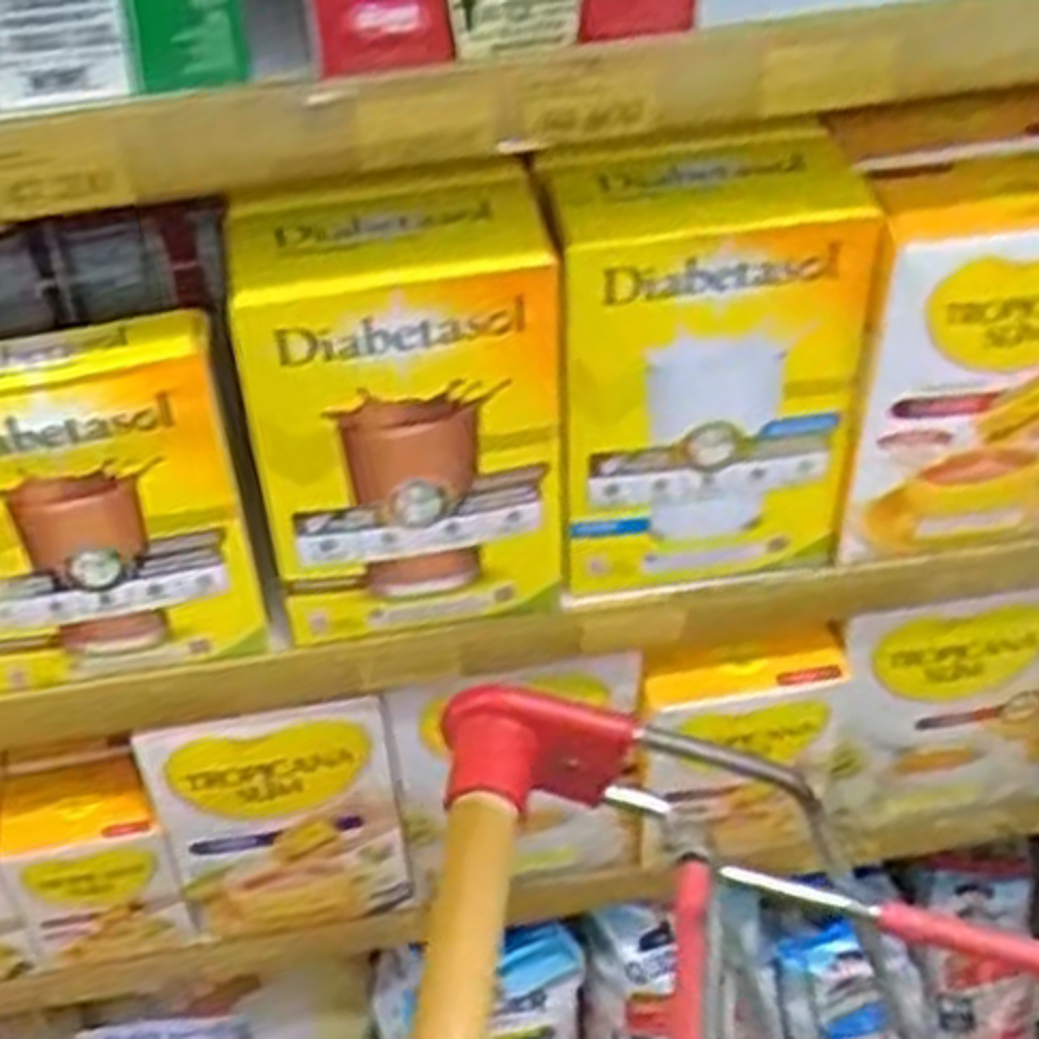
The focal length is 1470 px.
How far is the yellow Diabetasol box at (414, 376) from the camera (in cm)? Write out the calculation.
Edges: (396, 175), (396, 630)
Real span ≈ 21.4 cm
Span in pixels = 630 − 175 = 455 px
Depth = focal length × real span ÷ span in pixels = 1470 × 21.4 ÷ 455 = 69.1 cm
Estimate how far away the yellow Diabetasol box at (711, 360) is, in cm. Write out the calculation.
Edges: (708, 139), (708, 579)
Real span ≈ 21.2 cm
Span in pixels = 579 − 139 = 440 px
Depth = focal length × real span ÷ span in pixels = 1470 × 21.2 ÷ 440 = 70.8 cm
